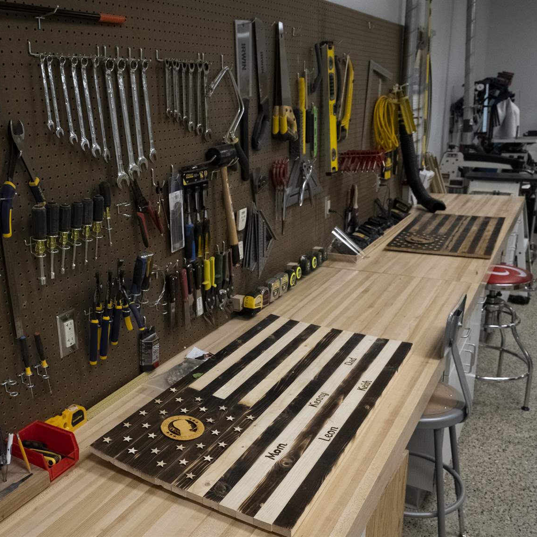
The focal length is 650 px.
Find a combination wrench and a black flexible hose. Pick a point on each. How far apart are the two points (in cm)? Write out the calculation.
Combination wrench: at (114, 124), depth ≈ 146.2 cm
Black flexible hose: at (414, 172), depth ≈ 343.1 cm
Difference in the image plane ≈ 140.2 cm
Depth difference = 343.1 − 146.2 = 196.9 cm
Distance = √(difference in the image plane² + depth difference²) = √(140.2² + 196.9²) = 241.7 cm
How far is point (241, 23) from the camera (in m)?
1.925
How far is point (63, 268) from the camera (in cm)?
140.5
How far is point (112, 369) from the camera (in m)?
1.607
